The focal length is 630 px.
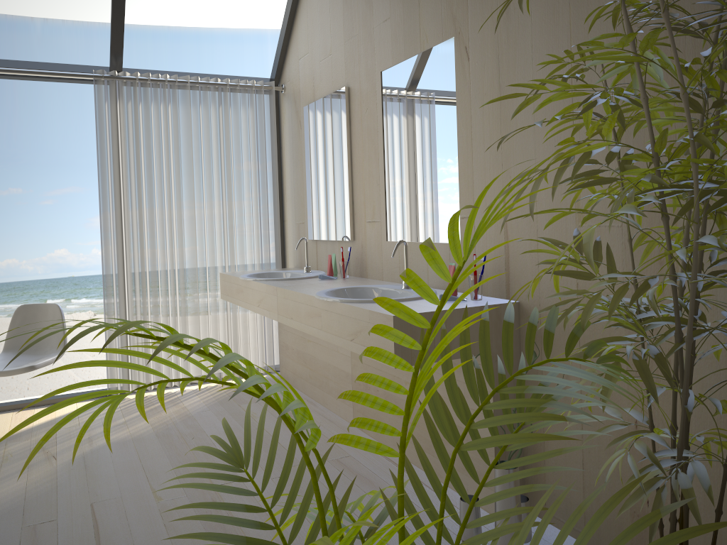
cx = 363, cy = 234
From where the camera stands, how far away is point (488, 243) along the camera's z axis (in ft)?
8.08

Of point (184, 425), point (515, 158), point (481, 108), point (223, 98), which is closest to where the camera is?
point (515, 158)

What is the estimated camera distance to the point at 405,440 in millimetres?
727

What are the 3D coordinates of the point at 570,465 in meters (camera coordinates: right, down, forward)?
(0.70, 0.78, 2.11)

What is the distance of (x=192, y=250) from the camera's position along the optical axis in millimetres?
4235

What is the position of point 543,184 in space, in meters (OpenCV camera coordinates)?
(0.62, -0.17, 2.17)

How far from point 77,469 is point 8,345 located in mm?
1126

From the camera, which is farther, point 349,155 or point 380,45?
point 349,155

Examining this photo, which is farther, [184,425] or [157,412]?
[157,412]

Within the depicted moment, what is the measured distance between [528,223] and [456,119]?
2.03 feet

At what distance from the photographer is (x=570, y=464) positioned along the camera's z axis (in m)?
2.11

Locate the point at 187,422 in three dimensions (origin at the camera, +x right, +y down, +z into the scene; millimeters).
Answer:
(-984, 1048, 3506)

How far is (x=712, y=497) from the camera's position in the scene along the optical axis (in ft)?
3.06

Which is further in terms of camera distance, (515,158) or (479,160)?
(479,160)

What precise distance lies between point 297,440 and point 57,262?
550 inches

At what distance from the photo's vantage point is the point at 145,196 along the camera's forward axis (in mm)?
4131

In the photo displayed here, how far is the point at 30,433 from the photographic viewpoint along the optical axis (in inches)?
134

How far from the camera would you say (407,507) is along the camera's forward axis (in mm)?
888

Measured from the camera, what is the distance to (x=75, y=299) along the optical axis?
13.3 m

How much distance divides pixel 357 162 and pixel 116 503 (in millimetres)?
2008

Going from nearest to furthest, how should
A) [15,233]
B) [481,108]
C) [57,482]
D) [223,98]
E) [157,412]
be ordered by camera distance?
1. [481,108]
2. [57,482]
3. [157,412]
4. [223,98]
5. [15,233]

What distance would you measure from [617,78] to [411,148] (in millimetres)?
1783

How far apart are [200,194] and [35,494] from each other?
2.14 meters
